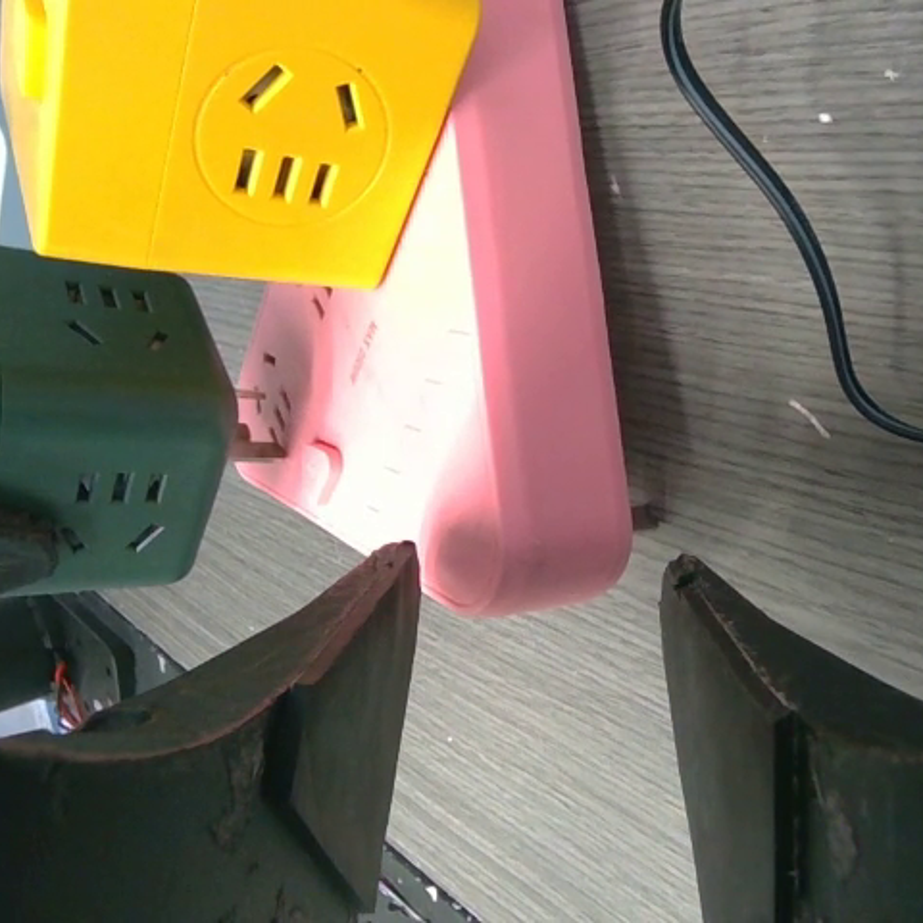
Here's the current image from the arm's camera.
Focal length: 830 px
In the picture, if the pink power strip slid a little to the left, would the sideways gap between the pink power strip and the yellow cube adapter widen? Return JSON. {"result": "no"}
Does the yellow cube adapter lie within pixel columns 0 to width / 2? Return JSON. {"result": "yes"}
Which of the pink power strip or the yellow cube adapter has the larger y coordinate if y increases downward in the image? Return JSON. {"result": "the pink power strip"}
